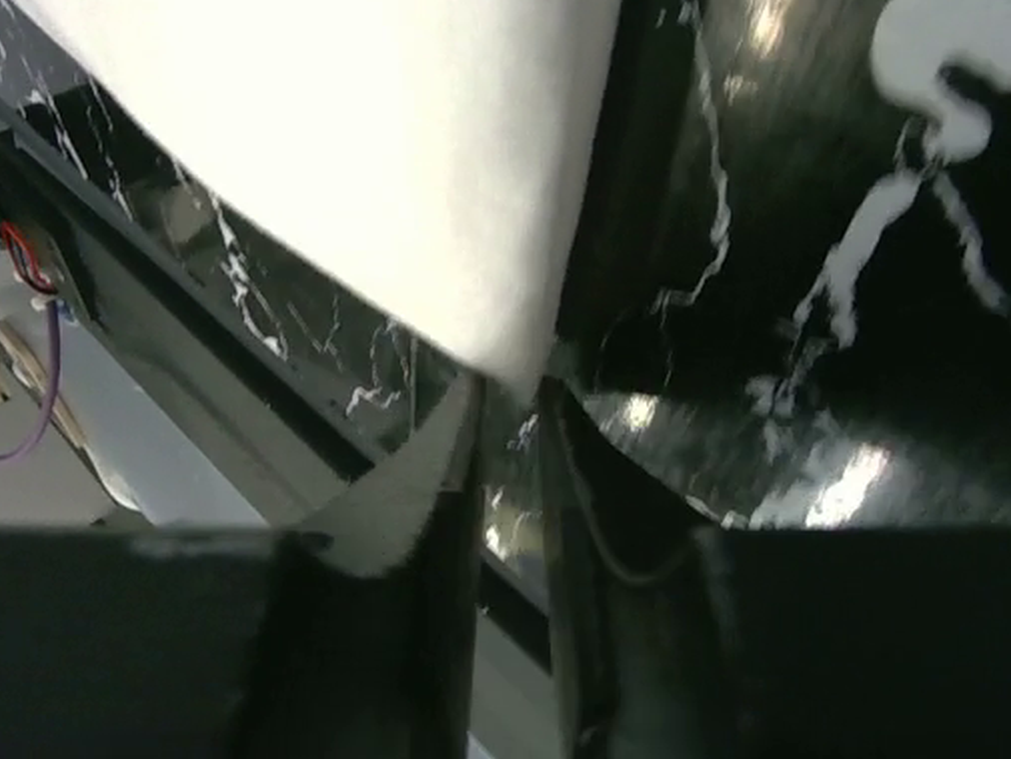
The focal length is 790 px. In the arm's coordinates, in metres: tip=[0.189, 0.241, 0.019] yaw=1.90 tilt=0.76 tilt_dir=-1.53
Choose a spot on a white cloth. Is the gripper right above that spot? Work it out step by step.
White cloth: pixel (347, 3)
Spot straight below the gripper: (520, 383)
Offset right in the image ≈ -0.036 m
Offset up in the image ≈ 0.065 m
Image right, in the arm's axes = (cos(yaw), sin(yaw)) = (cos(1.90), sin(1.90)) = (-0.323, 0.946)
Image up, in the arm's axes = (-sin(yaw), cos(yaw)) = (-0.946, -0.323)
Move = offset right · image right + offset up · image up = -0.036 · (-0.323, 0.946) + 0.065 · (-0.946, -0.323) = (-0.050, -0.055) m
Target = tip + move = (0.189, 0.241) + (-0.050, -0.055) = (0.139, 0.186) m
Length of the move = √((-0.050)² + (-0.055)²) = 0.074 m
Lined up (within 0.02 m)? 0.074 ≥ 0.02, so no
